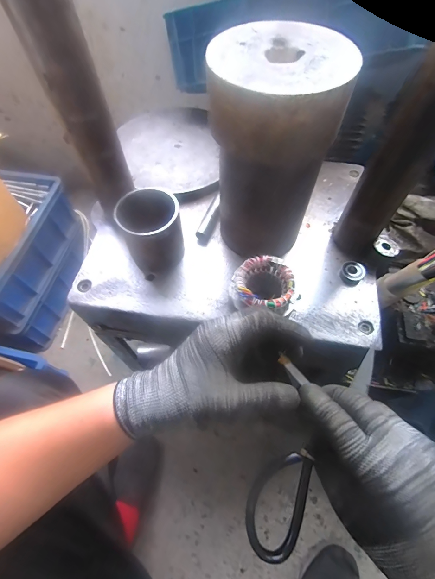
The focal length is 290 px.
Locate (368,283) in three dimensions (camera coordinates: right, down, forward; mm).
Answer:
(227, -9, 440)

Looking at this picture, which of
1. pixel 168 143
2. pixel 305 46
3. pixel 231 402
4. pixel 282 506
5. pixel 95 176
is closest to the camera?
pixel 231 402

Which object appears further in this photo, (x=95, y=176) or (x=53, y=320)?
(x=53, y=320)

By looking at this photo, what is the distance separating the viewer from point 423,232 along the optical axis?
0.56m

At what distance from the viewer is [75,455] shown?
0.26 m

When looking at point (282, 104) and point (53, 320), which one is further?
point (53, 320)

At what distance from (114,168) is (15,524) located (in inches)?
16.36

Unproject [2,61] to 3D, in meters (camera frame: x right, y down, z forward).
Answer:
(-0.597, -0.634, 0.817)

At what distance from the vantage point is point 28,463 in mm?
244

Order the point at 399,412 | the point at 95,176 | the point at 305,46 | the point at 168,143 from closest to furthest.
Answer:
1. the point at 305,46
2. the point at 95,176
3. the point at 399,412
4. the point at 168,143

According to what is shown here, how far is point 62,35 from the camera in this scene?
0.949 ft

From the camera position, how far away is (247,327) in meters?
0.24

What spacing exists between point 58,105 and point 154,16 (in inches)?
22.25

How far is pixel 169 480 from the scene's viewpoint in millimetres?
656

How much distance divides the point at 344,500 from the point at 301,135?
316 mm

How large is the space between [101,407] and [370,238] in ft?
1.36

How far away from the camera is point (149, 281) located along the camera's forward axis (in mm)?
446

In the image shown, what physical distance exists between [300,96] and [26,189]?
74.6cm

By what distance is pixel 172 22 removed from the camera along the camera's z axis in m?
0.51

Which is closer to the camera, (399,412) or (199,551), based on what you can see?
(399,412)

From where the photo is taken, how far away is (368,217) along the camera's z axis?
0.41 meters

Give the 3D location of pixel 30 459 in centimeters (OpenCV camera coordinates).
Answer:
(-15.5, 14.1, 24.4)

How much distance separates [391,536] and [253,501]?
3.99 inches
